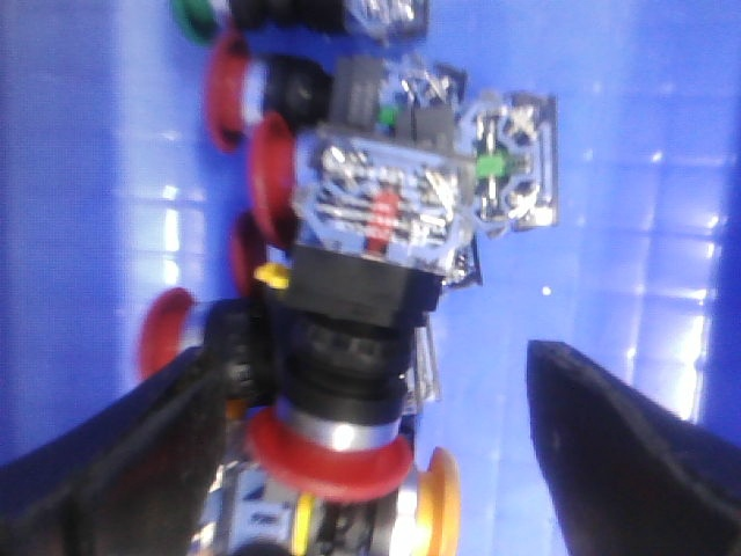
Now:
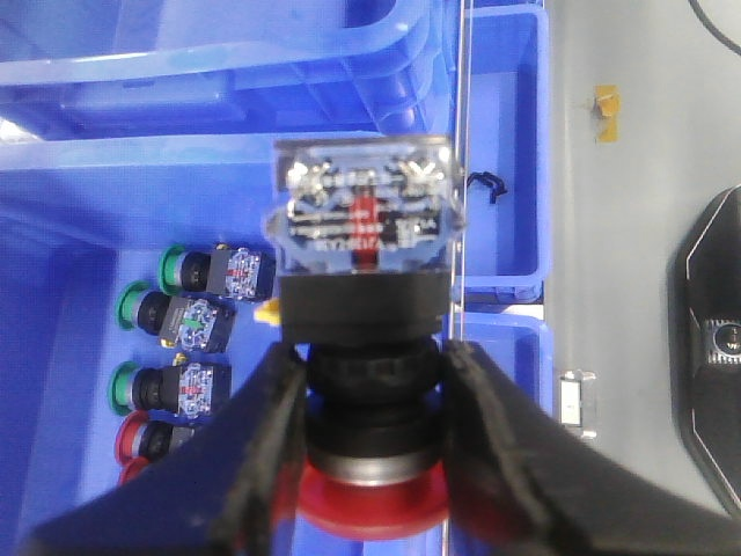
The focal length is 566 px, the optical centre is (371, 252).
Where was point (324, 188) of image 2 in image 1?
moved
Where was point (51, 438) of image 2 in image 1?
[46, 111]
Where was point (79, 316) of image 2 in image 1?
out of view
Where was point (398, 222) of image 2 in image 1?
moved
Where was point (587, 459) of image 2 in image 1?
on the gripper
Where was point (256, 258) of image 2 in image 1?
out of view
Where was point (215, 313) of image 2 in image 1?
out of view
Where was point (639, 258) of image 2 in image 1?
out of view
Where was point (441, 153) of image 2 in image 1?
moved
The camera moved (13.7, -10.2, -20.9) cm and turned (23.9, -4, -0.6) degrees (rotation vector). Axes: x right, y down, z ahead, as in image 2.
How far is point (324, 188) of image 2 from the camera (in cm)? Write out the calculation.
Match in image 1: it moved, so can't triangulate
Estimated depth ≈ 10.1 cm
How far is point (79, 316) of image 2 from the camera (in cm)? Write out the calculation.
Match in image 1: out of view, so can't triangulate
Estimated depth ≈ 45.4 cm
